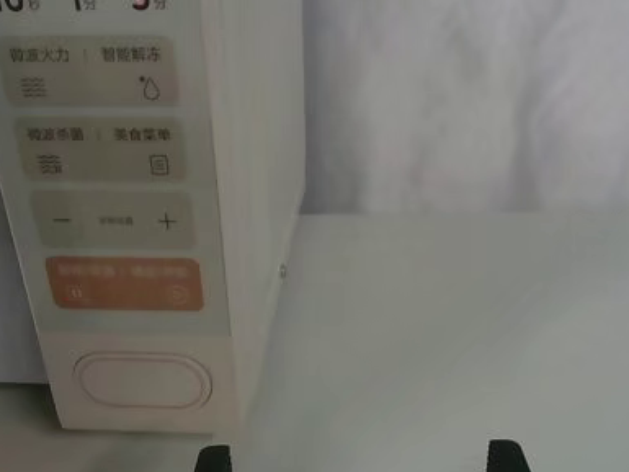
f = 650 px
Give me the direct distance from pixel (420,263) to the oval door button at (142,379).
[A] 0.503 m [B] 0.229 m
[B]
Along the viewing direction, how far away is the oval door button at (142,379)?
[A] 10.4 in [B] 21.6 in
[A]
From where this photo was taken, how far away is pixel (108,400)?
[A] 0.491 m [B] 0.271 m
[B]
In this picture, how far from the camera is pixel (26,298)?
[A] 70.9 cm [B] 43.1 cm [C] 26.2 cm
[C]
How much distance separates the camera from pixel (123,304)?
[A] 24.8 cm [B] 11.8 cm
[A]
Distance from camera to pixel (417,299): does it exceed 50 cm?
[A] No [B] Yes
[A]
